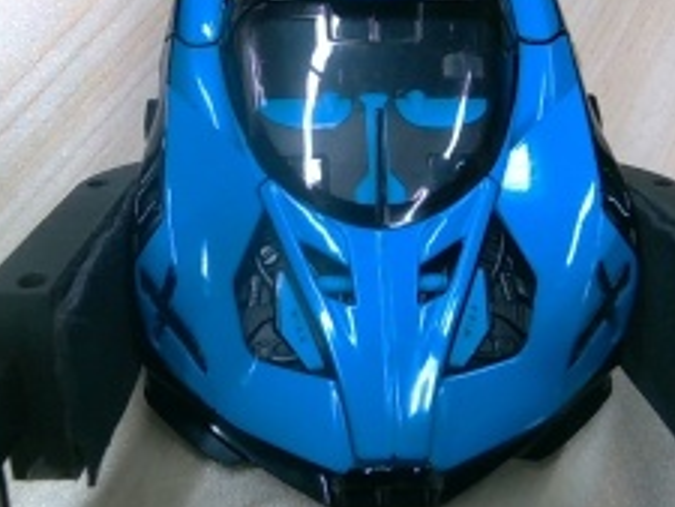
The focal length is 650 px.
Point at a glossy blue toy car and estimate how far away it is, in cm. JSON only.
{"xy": [385, 256], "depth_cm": 8.5}
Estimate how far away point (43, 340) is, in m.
0.061
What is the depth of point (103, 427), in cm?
7.2
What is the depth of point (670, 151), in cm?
12.0
